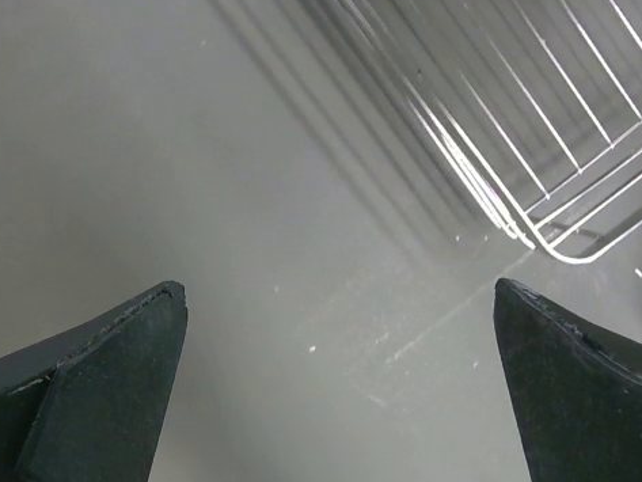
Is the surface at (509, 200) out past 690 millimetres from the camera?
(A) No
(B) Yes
A
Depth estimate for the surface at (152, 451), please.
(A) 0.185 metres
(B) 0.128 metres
B
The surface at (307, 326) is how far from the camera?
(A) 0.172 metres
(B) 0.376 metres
B
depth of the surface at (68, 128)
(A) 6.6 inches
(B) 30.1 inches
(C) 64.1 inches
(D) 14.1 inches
D
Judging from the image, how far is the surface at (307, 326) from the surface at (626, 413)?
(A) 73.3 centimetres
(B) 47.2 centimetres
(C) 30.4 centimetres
C
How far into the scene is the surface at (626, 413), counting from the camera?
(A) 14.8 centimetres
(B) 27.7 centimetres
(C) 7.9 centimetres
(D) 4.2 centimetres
C
